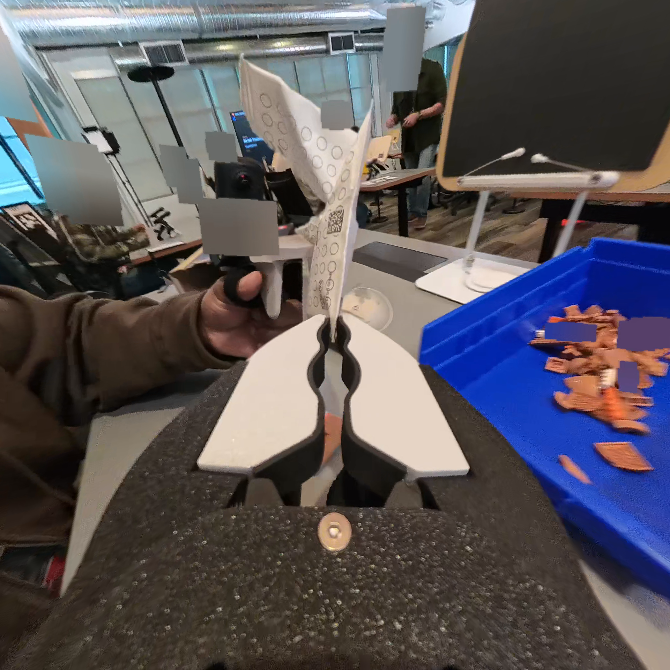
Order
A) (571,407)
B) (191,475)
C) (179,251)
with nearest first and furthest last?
(191,475)
(571,407)
(179,251)

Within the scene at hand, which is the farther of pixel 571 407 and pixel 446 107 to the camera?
pixel 446 107

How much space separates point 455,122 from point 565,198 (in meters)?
1.203

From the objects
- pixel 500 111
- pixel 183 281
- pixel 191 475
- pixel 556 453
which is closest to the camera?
pixel 191 475

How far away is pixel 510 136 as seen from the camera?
422 mm

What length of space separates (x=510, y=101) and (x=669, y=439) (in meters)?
0.468

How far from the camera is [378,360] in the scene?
0.321 feet

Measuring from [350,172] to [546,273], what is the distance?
0.291m

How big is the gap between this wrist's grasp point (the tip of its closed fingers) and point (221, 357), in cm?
19.6

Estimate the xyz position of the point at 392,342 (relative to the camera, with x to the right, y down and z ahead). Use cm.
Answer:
(2.2, 0.3, 10.8)

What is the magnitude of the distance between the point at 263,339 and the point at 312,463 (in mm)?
208

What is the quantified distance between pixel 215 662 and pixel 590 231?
3579mm

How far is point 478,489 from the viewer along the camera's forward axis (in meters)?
0.061

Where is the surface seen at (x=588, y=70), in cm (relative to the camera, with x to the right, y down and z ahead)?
(30.7, -32.1, 34.1)

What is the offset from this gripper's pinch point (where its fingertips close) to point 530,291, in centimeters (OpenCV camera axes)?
(22.0, -4.1, 17.1)

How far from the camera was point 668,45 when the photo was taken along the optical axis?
0.289 meters

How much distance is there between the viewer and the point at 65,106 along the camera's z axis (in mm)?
4590

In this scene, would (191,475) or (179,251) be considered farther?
(179,251)

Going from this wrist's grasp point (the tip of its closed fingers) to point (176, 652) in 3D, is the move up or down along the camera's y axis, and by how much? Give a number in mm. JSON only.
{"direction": "down", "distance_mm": 51}

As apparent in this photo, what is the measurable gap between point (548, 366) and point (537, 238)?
9.893 feet

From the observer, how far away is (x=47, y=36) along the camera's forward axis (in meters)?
3.392

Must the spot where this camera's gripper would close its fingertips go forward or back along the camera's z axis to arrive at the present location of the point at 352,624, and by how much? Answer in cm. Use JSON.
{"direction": "back", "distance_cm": 10.4}

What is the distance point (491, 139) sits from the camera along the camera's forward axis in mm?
444

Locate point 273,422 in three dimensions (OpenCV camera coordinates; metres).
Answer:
(-0.016, 0.023, 0.074)

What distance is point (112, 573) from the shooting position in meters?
0.047

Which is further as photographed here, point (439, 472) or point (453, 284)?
point (453, 284)

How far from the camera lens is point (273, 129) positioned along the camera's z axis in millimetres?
154
